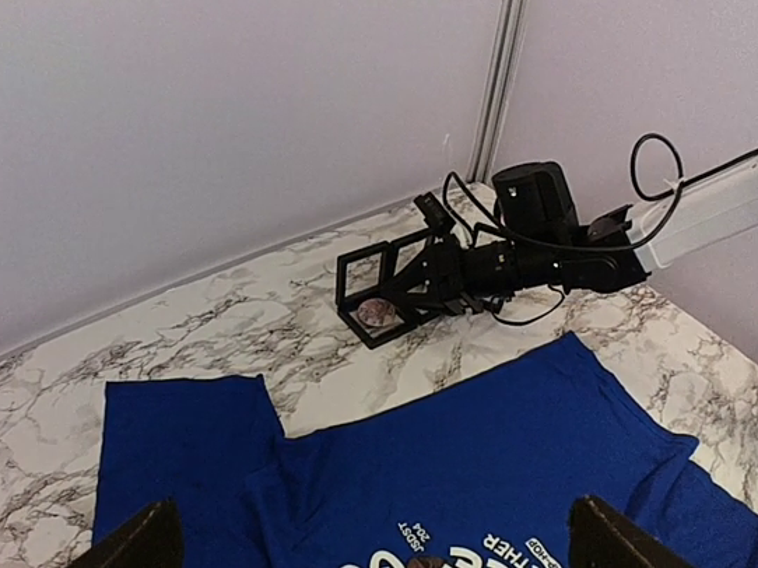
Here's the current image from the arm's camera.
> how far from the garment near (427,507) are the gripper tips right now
About 12.5 inches
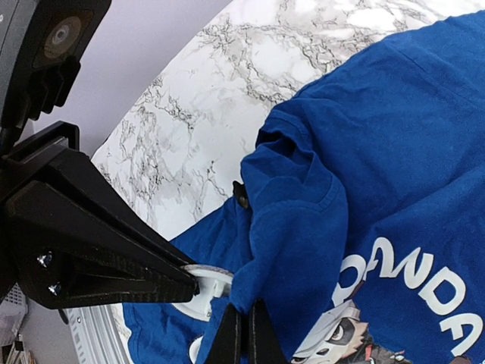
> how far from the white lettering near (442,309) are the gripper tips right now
About 5.2 inches
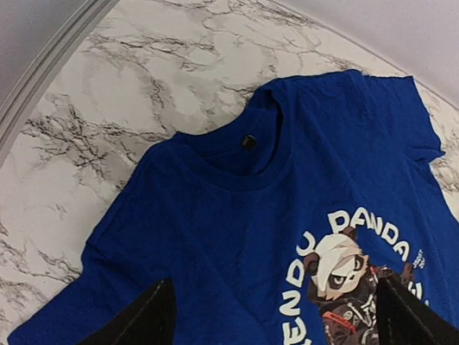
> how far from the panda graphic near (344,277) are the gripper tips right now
About 9.8 inches
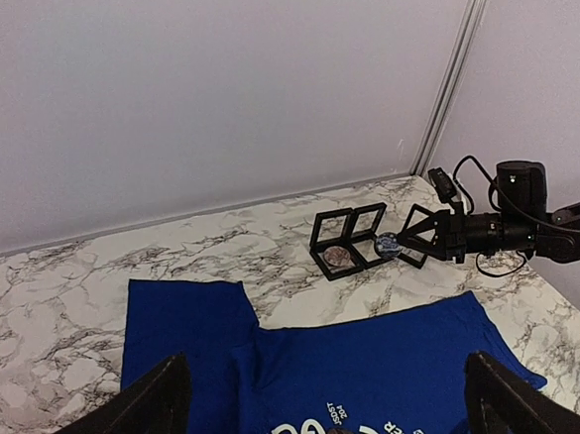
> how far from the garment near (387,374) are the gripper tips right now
About 14.0 inches
